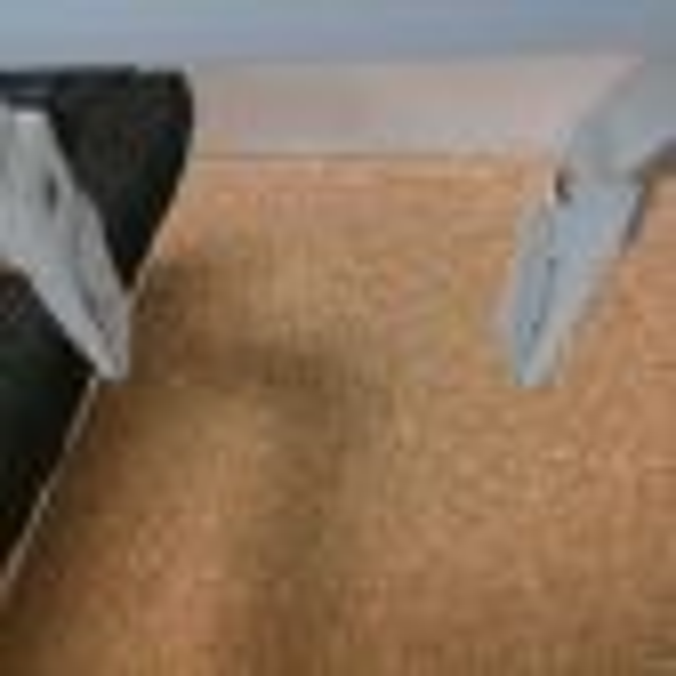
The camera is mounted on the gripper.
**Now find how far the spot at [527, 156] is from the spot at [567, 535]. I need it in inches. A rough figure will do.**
around 9 in

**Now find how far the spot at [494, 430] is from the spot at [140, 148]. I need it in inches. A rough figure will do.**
around 8 in

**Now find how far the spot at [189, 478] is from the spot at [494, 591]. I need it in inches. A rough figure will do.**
around 5 in

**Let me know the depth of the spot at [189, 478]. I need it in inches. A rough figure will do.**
around 14 in

